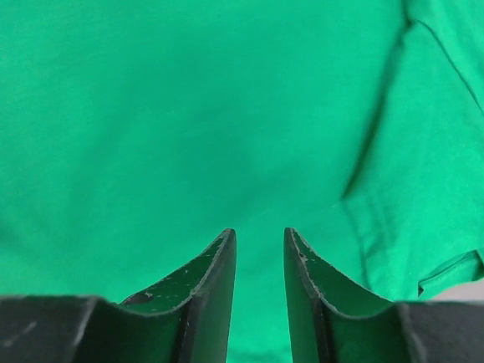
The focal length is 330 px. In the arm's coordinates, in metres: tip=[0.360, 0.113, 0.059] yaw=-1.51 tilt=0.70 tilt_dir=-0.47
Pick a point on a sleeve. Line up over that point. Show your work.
Sleeve: at (451, 196)
Where the gripper would land: (232, 208)
Offset right in the image ≈ 0.170 m
Offset up in the image ≈ -0.010 m, ignoring height (the point only appears above the landing spot because of the viewpoint)
Image right, in the arm's axes = (cos(yaw), sin(yaw)) = (cos(-1.51), sin(-1.51)) = (0.061, -0.998)
Image up, in the arm's axes = (-sin(yaw), cos(yaw)) = (0.998, 0.061)
Move = offset right × image right + offset up × image up = 0.170 × (0.061, -0.998) + (-0.010) × (0.998, 0.061) = (0.000, -0.170) m
Target = tip + move = (0.360, 0.113) + (0.000, -0.170) = (0.360, -0.057) m
Distance to move = √(0.000² + (-0.170)²) = 0.170 m
Lined up before the move (within 0.02 m)? 0.170 ≥ 0.02, so no
